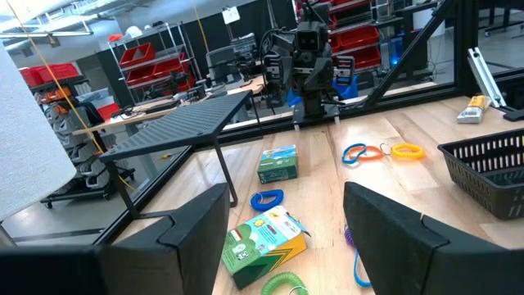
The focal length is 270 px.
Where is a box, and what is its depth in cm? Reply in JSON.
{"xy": [266, 241], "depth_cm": 31.7}
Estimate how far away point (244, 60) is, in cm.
269.3
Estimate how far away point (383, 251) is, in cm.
7.8
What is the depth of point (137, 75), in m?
4.01
